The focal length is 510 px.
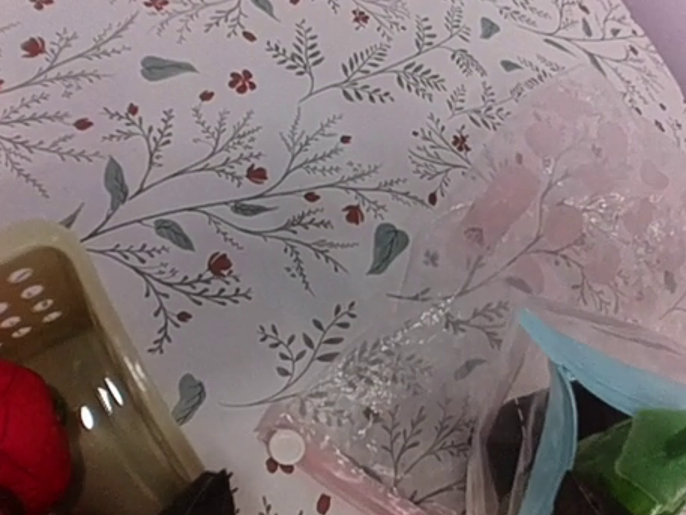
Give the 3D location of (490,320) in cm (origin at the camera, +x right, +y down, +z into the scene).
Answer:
(8.3, 3.6, 28.0)

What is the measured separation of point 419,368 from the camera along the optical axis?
256mm

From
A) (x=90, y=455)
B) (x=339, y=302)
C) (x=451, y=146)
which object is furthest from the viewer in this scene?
(x=451, y=146)

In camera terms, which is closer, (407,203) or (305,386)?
(305,386)

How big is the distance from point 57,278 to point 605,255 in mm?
333

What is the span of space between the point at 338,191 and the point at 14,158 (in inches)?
6.82

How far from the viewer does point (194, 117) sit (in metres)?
0.26

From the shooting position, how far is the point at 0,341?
0.17 meters

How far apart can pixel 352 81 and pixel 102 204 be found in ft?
0.54

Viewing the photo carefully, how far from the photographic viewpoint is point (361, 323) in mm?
254

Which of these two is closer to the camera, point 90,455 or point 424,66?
point 90,455

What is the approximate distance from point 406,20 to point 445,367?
9.63 inches

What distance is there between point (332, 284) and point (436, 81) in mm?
166

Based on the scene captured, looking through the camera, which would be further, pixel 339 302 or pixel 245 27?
pixel 245 27

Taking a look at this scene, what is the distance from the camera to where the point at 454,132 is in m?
0.32

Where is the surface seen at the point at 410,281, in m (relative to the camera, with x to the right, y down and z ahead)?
(0.036, 0.013, 0.271)

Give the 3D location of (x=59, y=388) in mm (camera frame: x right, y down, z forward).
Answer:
(-123, 56, 195)

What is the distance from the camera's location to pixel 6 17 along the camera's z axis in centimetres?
23.9

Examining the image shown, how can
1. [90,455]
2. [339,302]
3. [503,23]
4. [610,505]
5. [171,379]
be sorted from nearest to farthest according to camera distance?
[610,505]
[90,455]
[171,379]
[339,302]
[503,23]

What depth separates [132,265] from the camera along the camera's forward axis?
0.740 feet

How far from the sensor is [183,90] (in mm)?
264

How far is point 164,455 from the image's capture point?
0.653ft

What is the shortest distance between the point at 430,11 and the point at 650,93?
0.873 feet
